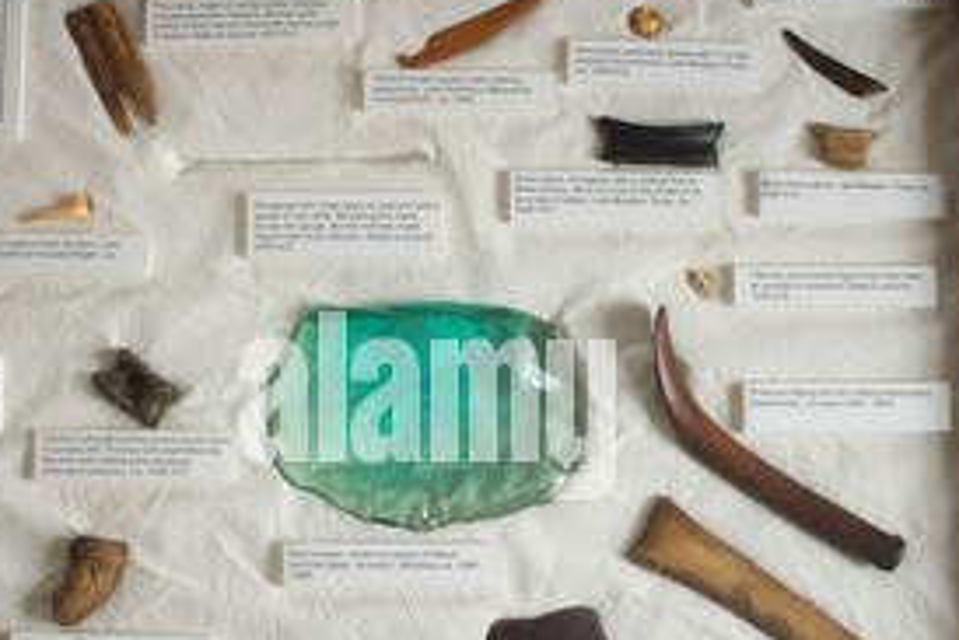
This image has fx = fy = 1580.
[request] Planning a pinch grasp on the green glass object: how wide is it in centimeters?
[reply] 11.2 centimetres
